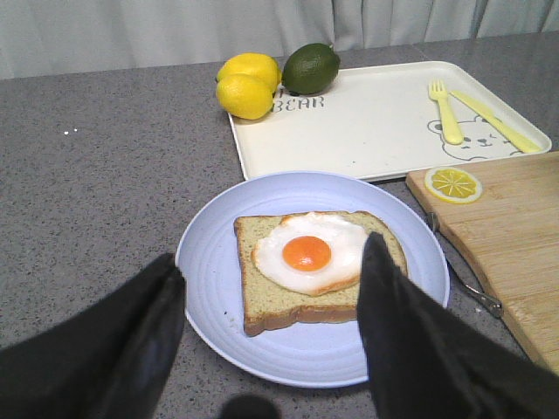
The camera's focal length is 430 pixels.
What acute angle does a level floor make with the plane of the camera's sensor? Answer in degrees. 47 degrees
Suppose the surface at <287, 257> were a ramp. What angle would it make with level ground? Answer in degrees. 18 degrees
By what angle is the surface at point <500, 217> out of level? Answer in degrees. 0 degrees
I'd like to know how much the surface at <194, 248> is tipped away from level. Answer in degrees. 51 degrees
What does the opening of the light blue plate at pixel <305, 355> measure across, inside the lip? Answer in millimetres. 214 millimeters
